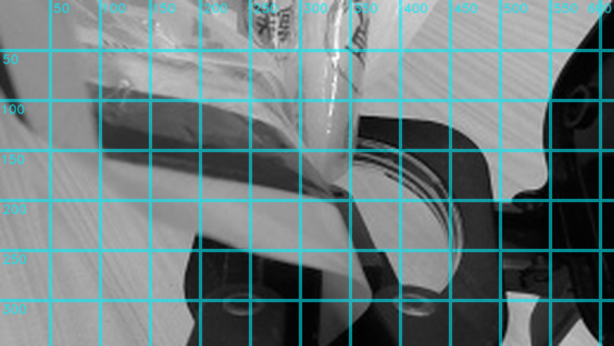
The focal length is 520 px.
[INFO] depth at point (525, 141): 261 mm
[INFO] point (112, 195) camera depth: 236 mm
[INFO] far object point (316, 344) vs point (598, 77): Point (598, 77)
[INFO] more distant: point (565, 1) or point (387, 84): Point (565, 1)
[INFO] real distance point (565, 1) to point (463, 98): 115 mm
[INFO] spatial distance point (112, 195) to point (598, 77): 196 mm
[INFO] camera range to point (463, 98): 280 mm
